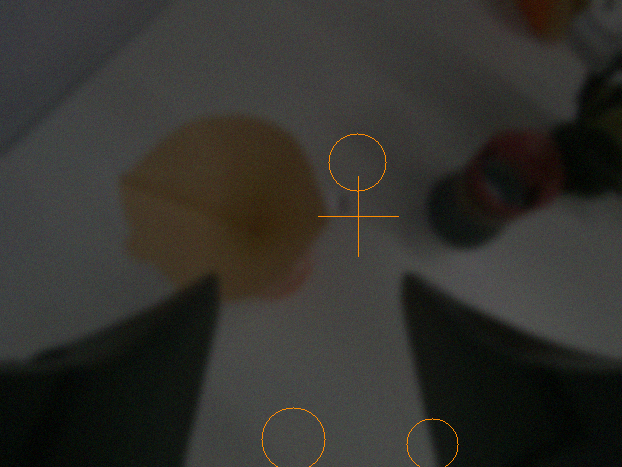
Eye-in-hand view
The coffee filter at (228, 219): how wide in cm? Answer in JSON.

{"estimate_cm": 10.5}

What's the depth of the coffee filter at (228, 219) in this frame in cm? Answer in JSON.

{"estimate_cm": 27.7}

